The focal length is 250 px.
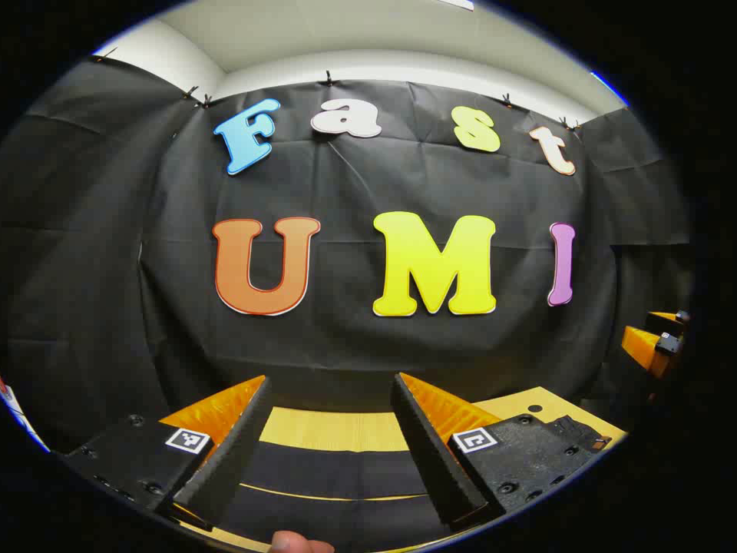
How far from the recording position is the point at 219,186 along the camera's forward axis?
0.614 metres

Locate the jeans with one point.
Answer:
(331, 469)

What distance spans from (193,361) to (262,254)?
1.461ft

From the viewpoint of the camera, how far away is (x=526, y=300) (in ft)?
2.132

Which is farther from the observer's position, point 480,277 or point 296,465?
point 480,277

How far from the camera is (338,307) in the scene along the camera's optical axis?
0.630 metres

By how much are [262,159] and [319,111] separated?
30.0 cm

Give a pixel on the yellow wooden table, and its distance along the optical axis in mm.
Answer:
(331, 429), 502 mm

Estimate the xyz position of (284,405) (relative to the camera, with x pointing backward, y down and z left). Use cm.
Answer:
(-60.4, 43.4, 23.7)

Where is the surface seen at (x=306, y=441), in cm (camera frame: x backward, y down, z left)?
(-43.3, 43.1, 12.7)

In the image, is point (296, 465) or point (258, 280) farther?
point (258, 280)

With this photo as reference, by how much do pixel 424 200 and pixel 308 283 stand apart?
422 millimetres

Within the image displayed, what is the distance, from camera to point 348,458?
0.373 metres

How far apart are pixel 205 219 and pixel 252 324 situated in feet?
1.281

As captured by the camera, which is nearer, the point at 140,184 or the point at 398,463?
the point at 398,463

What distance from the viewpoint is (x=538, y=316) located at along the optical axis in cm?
64.7

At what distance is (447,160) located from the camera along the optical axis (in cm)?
69.2

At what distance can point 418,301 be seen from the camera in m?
0.643

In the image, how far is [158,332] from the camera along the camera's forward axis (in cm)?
54.6
